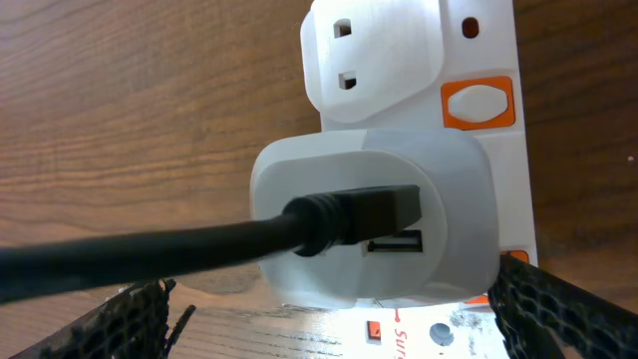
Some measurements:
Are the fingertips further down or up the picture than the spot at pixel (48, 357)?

Up.

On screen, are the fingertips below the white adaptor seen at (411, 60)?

Yes.

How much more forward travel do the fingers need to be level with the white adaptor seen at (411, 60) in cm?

3.7 centimetres.

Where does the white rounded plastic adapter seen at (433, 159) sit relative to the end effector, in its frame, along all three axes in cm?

2.8 centimetres to the right, 4.3 centimetres up, 0.0 centimetres forward.

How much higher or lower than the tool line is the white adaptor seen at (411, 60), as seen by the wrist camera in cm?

6.3 centimetres up.

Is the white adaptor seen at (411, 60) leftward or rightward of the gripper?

Right.

